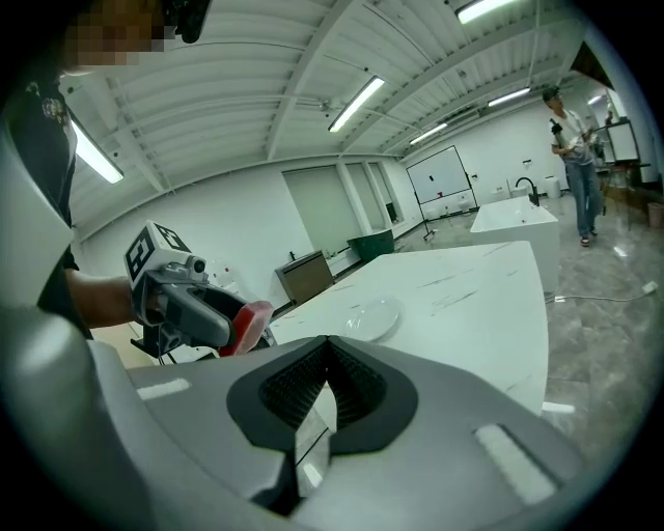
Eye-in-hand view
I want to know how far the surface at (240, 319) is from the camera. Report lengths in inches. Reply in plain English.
The surface at (240, 319) is at a depth of 5.0 in.
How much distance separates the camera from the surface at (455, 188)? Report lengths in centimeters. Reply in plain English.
The surface at (455, 188) appears at a camera distance of 264.9 cm.
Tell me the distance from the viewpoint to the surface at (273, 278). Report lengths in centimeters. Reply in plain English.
The camera sees the surface at (273, 278) at a depth of 278.6 cm.
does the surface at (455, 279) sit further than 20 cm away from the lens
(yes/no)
yes
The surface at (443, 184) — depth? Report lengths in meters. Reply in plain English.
The surface at (443, 184) lies at roughly 2.827 m from the camera.
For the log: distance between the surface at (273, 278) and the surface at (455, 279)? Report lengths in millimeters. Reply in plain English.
The direct distance between the surface at (273, 278) and the surface at (455, 279) works out to 2809 mm.
